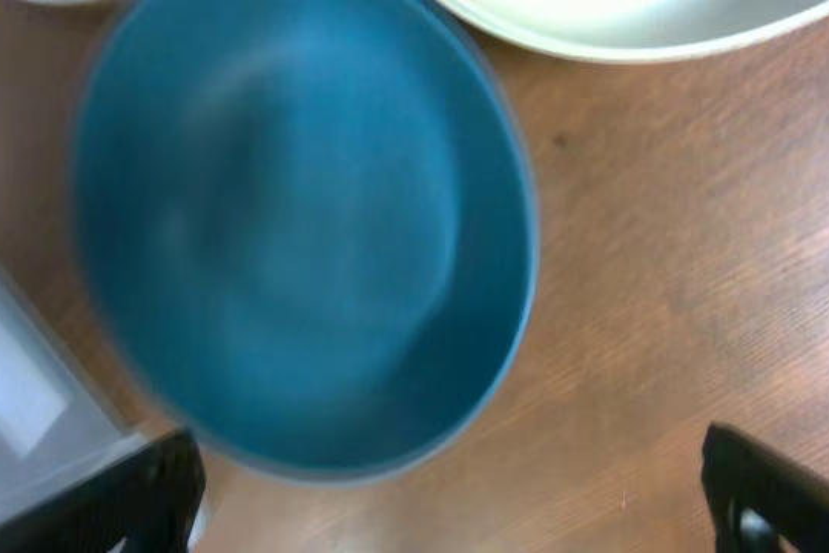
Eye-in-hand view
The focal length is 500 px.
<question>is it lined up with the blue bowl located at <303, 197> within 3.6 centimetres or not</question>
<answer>no</answer>
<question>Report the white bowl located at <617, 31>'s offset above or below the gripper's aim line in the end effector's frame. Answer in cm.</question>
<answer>up 7.7 centimetres</answer>
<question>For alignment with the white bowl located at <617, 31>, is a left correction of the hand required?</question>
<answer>no</answer>
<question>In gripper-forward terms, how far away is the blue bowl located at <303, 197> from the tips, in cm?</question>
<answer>15.1 centimetres</answer>
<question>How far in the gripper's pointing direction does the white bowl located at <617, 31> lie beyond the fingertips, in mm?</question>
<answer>129 millimetres</answer>
